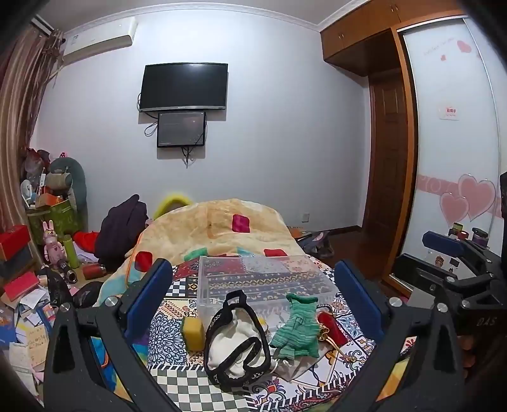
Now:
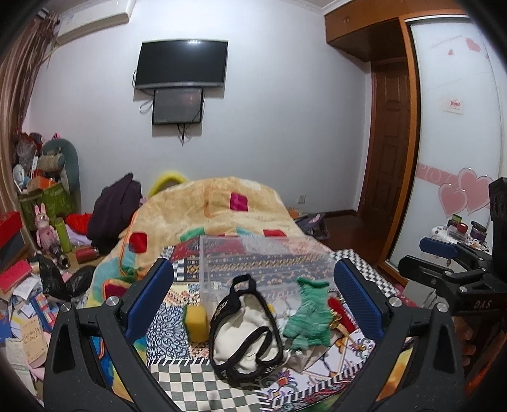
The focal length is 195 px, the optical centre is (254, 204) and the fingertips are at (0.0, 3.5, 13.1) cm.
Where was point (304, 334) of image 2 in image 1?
[290, 345]
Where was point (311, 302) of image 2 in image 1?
[298, 316]
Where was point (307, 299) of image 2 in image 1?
[295, 312]
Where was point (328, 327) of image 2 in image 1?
[315, 339]
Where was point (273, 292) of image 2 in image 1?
[268, 308]
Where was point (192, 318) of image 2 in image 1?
[188, 328]
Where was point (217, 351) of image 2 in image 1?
[211, 358]
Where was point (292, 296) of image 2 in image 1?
[286, 311]
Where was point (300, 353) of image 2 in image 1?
[286, 362]
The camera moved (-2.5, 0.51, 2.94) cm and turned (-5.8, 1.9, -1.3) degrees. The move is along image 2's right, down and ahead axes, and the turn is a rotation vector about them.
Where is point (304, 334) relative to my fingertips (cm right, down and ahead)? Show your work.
Same point in image 1: (290, 345)
Lens distortion: too large to triangulate
Depth by eye ≈ 19.9 cm
Right of the camera ≈ 6.3 cm
Down from the camera ≈ 16.3 cm
Offset = (right, down, depth) - fingertips = (6.3, 16.3, 19.9) - (0.0, 3.5, 13.1) = (6.3, 12.8, 6.8) cm
Is that point where the fingertips would close? no
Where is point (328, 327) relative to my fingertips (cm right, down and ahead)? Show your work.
Same point in image 1: (315, 339)
Lens distortion: too large to triangulate
Depth by eye ≈ 21.5 cm
Right of the camera ≈ 10.2 cm
Down from the camera ≈ 16.8 cm
Offset = (right, down, depth) - fingertips = (10.2, 16.8, 21.5) - (0.0, 3.5, 13.1) = (10.2, 13.3, 8.4) cm
Is that point where the fingertips would close? no
